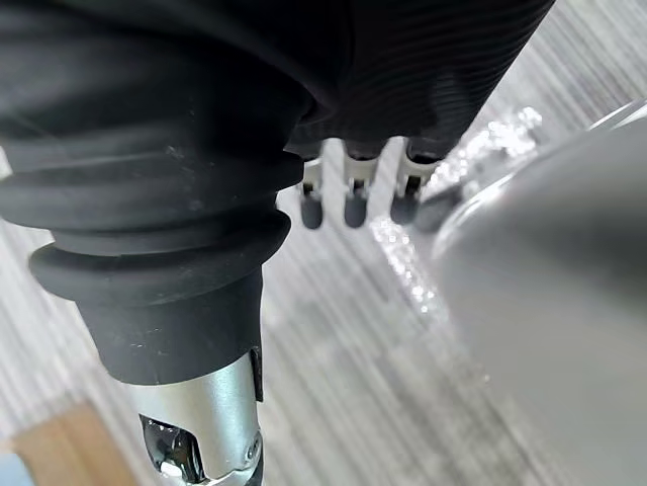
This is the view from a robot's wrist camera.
Give the depth of pixel (152, 458) relative to the camera. Answer in m. Just the number. 0.069
need distance pixel (152, 458) to pixel (89, 45)
Answer in m. Just the number. 0.079
What's the depth of pixel (404, 260) in this frame, in m? Just the number. 0.544
Along the viewing direction, how far away is pixel (89, 45), in m? Just the number. 0.038
What's the camera's distance to pixel (307, 333), in m? Just the number. 0.621
What's the 3D distance pixel (307, 333) to pixel (404, 260), in m? Just the number. 0.242
Given 0.09 m, is pixel (149, 353) nearer the camera than that? Return a boolean. true
Is pixel (14, 349) at less than 0.4 m from the camera? Return a boolean. false
